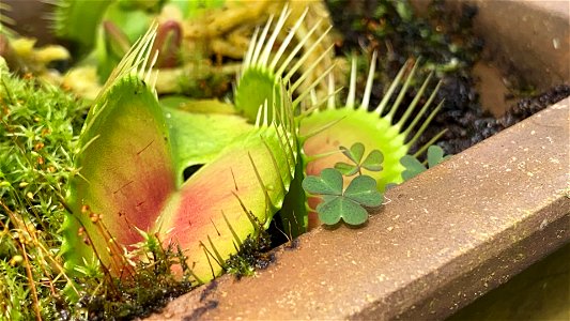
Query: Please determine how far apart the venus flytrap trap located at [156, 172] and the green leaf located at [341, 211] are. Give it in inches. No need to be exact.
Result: Going straight from the venus flytrap trap located at [156, 172] to the green leaf located at [341, 211] covers 1 inch.
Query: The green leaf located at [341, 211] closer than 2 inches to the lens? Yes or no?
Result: no
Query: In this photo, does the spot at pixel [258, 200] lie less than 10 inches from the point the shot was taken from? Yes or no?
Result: yes
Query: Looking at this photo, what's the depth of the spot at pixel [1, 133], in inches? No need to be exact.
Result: The distance between the lens and the spot at pixel [1, 133] is 6 inches.
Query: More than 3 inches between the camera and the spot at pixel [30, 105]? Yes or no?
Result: yes
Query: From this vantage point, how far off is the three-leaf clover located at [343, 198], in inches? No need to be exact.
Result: Looking through the camera, the three-leaf clover located at [343, 198] is about 5 inches away.
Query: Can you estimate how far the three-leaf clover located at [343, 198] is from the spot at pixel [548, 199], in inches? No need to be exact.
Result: The 3D distance between the spot at pixel [548, 199] and the three-leaf clover located at [343, 198] comes to 1 inch.
